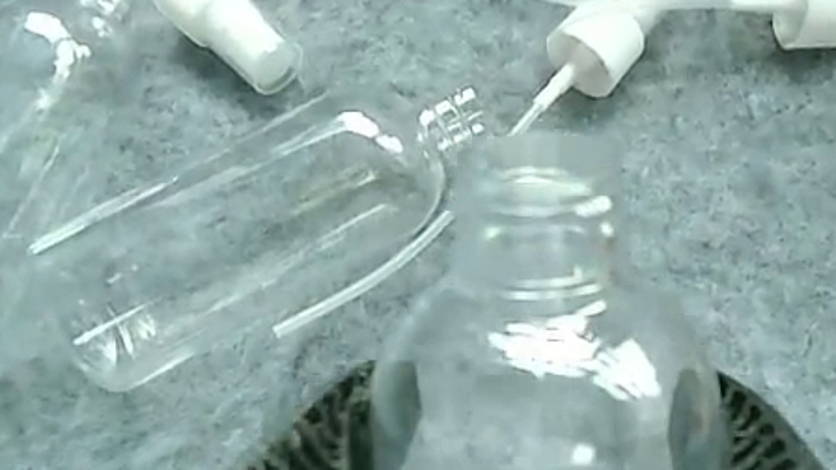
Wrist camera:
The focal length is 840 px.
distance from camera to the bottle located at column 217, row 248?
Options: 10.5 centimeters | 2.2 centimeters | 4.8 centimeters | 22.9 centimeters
22.9 centimeters

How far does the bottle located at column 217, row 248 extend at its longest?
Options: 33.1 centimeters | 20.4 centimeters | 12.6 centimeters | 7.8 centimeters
12.6 centimeters

